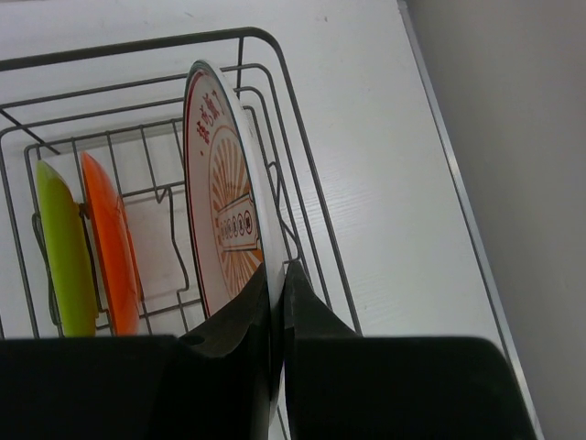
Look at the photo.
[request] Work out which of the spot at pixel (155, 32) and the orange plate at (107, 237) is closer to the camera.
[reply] Going with the orange plate at (107, 237).
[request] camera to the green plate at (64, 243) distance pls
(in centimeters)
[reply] Somewhere near 20.7 cm.
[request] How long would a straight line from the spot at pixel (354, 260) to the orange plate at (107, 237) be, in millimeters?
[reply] The distance is about 243 mm.
